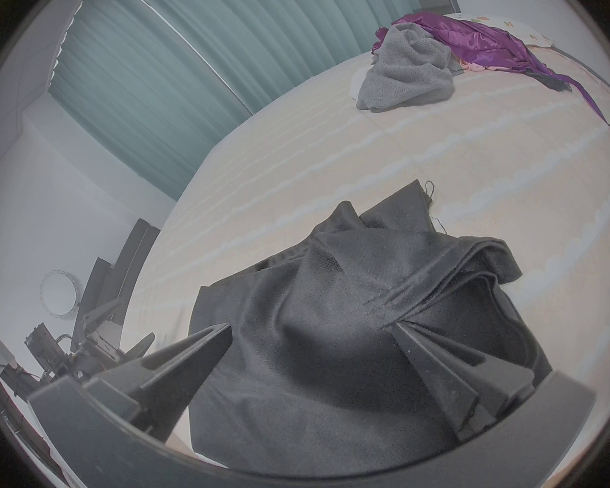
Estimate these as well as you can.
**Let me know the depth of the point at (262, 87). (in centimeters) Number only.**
106.1

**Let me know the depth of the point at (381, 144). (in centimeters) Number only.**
19.2

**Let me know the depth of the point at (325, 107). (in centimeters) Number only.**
35.7

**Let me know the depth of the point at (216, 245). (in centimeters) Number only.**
29.0

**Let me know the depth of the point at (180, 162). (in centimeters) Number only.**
156.3

